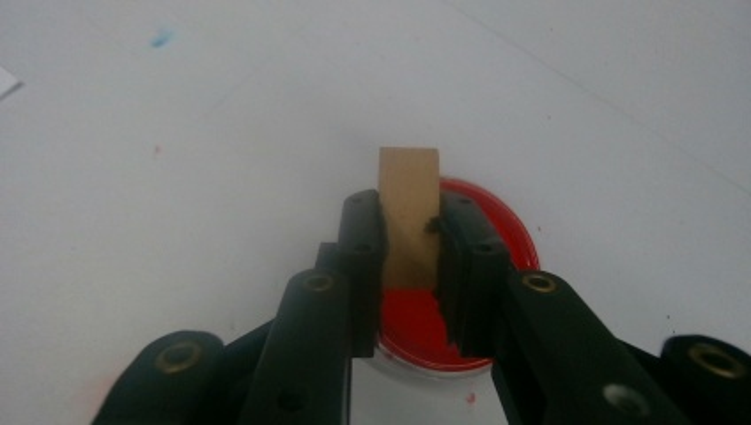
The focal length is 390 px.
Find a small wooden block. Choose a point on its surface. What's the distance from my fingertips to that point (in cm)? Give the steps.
Where the fingertips would meet: at (405, 234), depth ~ 11.2 cm
Small wooden block: at (408, 174), depth ~ 9.7 cm
Forward = object depth - fingertip depth = 9.7 - 11.2 = -1.5 cm
Right of the fingertips ~ 0.0 cm
Down from the fingertips ~ -1.6 cm
Distance = sqrt(forward**2 + right**2 + down**2) = sqrt((-1.5)**2 + 0.0**2 + (-1.6)**2) = 2.2 cm
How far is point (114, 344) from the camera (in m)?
0.142
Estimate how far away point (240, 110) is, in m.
0.179
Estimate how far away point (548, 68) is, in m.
0.208
